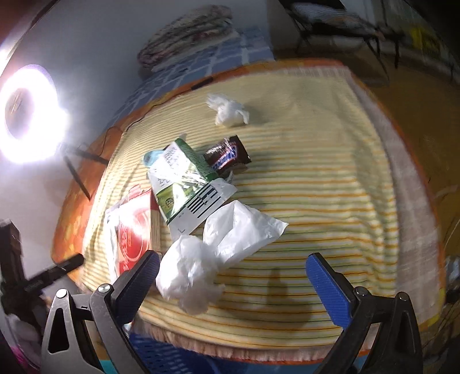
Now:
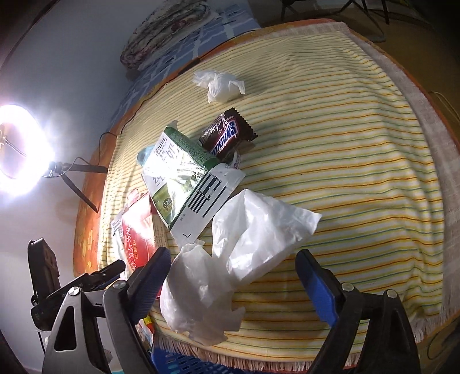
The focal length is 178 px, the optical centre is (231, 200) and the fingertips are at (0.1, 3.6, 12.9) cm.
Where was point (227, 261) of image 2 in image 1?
[216, 248]
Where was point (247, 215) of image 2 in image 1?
[234, 219]
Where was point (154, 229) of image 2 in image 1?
[151, 222]
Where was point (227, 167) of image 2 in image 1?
[224, 181]
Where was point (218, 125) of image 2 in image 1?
[222, 146]
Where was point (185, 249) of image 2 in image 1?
[183, 237]
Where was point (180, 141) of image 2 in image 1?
[188, 153]
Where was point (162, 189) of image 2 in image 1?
[165, 190]
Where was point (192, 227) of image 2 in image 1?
[187, 224]
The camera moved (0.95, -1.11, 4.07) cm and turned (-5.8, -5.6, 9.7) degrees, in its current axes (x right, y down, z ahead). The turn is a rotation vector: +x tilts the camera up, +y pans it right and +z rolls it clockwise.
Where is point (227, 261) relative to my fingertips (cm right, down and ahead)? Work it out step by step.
Same point in image 1: (216, 248)
Lens distortion: small
Corrected for the turn = (216, 248) rotated by (5.8, 5.6, -9.7) degrees = (240, 229)
Parallax in y = 229 − 261 = -32 px
Pixels from centre = 229 − 200 = 29 px
Depth = (focal length × move down − pixels from centre × move ahead) ÷ parallax = (178 × (-1.11) − 29 × 4.07) ÷ (-32) = (-197.58 − 118.03) ÷ (-32) = -315.61 ÷ (-32) = 9.9 cm
Right of the camera ≈ -0.2 cm
Down from the camera ≈ 3.6 cm
Offset = (right, down, depth) − fingertips = (-0.2, 3.6, 9.9) − (0.1, 3.6, 12.9) = (-0.3, 0.0, -3.0) cm
If I closed now, would that point be between the fingertips? maybe
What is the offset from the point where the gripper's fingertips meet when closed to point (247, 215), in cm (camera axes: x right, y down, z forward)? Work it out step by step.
Same point in image 1: (234, 219)
Lens distortion: small
Corrected for the turn = (234, 219) rotated by (5.8, 5.6, -9.7) degrees = (253, 199)
Parallax in y = 199 − 215 = -16 px
Pixels from centre = 199 − 200 = -1 px
Depth = (focal length × move down − pixels from centre × move ahead) ÷ parallax = (178 × (-1.11) − (-1) × 4.07) ÷ (-16) = (-197.58 − (-4.07)) ÷ (-16) = -193.51 ÷ (-16) = 12.1 cm
Right of the camera = (x − centre x) × depth ÷ focal length = (247 − 231) × 12.1 ÷ 178 = 1.1 cm
Down from the camera = (y − centre y) × depth ÷ focal length = (215 − 200) × 12.1 ÷ 178 = 1.0 cm
Offset = (right, down, depth) − fingertips = (1.1, 1.0, 12.1) − (0.1, 3.6, 12.9) = (1.0, -2.6, -0.8) cm
If I closed now, would that point be between the fingertips? no
